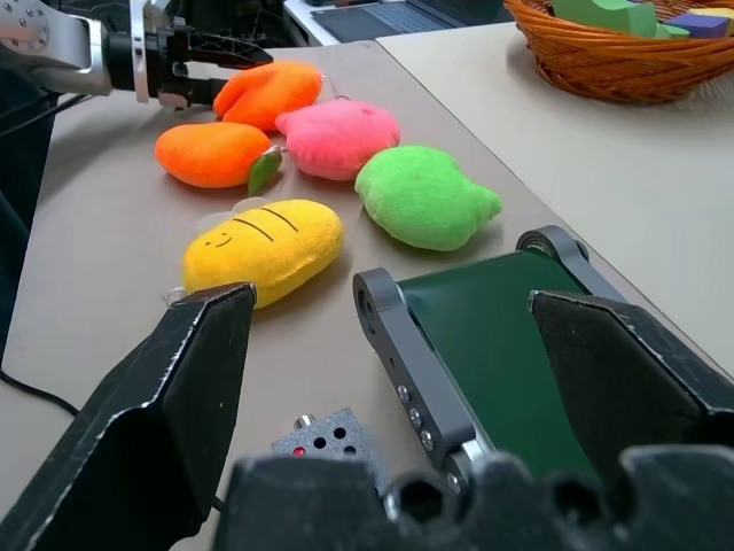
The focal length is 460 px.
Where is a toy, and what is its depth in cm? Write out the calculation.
Position in the image: (414, 189)
Edge pixels: (375, 157), (470, 237)
Apparent size = √((470 - 375)² + (237 - 157)²) = 124 px
Real size ≈ 9.0 cm
Depth = focal length · real size / apparent size = 460 · 9.0 / 124 = 33.4 cm
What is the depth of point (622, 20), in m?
0.44
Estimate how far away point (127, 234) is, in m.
0.34
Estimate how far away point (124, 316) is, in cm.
28.5
